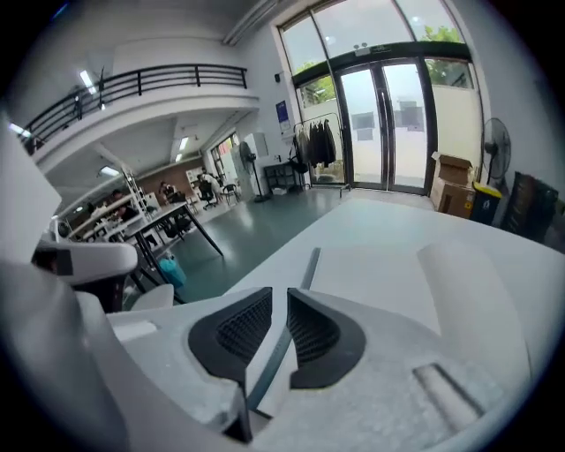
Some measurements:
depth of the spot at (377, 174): 2.18 meters
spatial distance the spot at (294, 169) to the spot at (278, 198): 0.80 meters
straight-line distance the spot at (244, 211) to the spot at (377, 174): 2.84 meters
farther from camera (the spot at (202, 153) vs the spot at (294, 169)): The spot at (202, 153)
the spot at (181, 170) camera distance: 4.61 meters
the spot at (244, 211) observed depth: 2.88 meters
